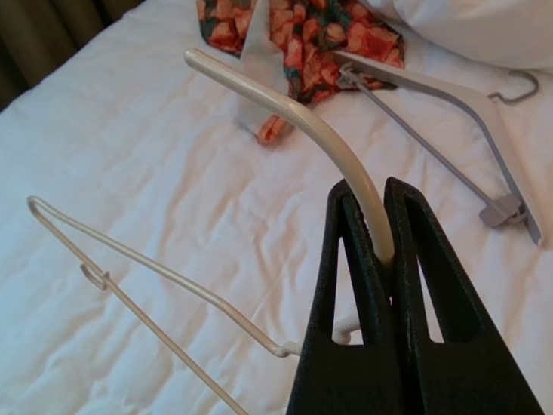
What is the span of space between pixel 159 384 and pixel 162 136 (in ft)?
1.210

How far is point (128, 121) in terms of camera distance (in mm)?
780

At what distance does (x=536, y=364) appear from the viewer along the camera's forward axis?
452mm

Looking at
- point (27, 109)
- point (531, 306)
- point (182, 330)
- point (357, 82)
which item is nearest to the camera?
point (531, 306)

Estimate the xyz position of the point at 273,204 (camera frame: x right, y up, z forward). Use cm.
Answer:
(-0.2, 0.4, 64.0)

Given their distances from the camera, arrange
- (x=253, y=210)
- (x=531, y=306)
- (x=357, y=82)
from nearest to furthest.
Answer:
(x=531, y=306) → (x=253, y=210) → (x=357, y=82)

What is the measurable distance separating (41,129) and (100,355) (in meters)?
0.413

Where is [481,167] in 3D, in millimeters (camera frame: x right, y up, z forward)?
(270, 52, 609)

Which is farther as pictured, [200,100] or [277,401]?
[200,100]

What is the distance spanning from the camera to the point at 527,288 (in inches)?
19.74

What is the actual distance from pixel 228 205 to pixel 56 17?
1.141 metres

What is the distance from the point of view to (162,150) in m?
0.729

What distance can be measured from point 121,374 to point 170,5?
2.304 ft

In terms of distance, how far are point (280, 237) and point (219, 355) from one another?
0.520 ft

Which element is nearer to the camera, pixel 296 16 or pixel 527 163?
pixel 527 163

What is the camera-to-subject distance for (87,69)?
88.0 cm

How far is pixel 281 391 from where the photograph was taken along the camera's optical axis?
0.495m

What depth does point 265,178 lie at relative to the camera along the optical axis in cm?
66.9

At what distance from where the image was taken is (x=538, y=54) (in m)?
0.654

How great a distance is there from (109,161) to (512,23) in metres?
0.600

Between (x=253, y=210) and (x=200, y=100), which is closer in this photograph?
(x=253, y=210)

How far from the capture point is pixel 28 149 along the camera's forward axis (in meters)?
0.780

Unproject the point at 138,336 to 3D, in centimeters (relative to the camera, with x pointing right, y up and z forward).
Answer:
(-15.2, -14.4, 56.1)
